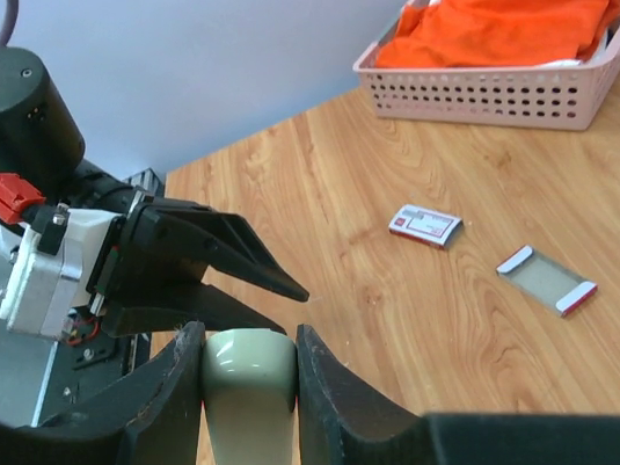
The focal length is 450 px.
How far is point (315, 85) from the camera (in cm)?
75.4
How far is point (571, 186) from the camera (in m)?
0.453
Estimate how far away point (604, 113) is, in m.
0.493
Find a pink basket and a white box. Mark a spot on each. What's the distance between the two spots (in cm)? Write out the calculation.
Pink basket: pixel (483, 87), depth ≈ 51.5 cm
White box: pixel (425, 224), depth ≈ 48.2 cm
Difference across the image ≈ 18.0 cm
Depth difference = 51.5 - 48.2 = 3.3 cm
Distance = √(difference across the image² + depth difference²) = √(18.0² + 3.3²) = 18.3 cm
